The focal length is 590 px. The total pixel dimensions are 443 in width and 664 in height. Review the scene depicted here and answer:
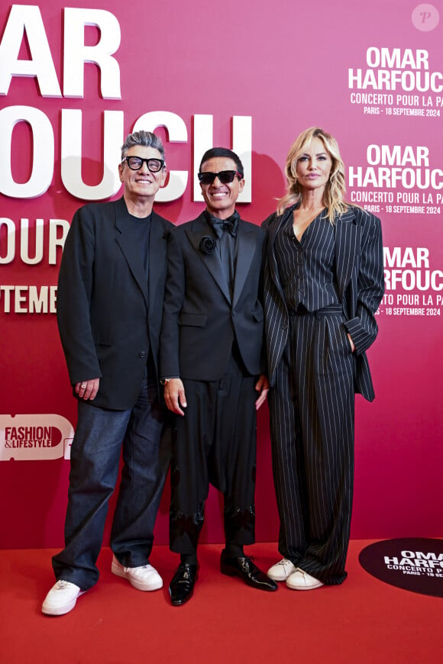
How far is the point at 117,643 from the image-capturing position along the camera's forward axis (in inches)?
86.7

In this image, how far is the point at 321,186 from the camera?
2787mm

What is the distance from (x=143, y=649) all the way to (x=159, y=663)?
0.11m

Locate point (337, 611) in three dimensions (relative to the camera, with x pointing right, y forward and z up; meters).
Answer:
(0.49, 2.47, -1.18)

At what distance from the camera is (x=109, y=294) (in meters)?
2.61

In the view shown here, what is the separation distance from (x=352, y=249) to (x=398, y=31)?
5.15 feet

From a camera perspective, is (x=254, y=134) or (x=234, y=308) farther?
(x=254, y=134)

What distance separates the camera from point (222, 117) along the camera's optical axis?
10.7ft

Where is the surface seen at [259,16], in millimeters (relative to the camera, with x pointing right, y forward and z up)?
(211, 3271, 1763)

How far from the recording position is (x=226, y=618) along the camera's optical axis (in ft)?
7.85

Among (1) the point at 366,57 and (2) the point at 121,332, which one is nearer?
(2) the point at 121,332

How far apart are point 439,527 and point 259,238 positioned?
2.01 m

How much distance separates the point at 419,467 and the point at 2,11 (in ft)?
11.2

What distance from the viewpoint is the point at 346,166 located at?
3.34m

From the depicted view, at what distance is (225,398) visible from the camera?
2.64m

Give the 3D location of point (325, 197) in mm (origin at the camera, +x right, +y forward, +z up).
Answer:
(501, 2816, 648)

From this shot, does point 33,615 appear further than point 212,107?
No

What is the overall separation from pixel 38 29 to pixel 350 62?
173 cm

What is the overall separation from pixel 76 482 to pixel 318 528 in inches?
44.0

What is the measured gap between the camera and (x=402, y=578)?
2820mm

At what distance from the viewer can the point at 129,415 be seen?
8.79 ft
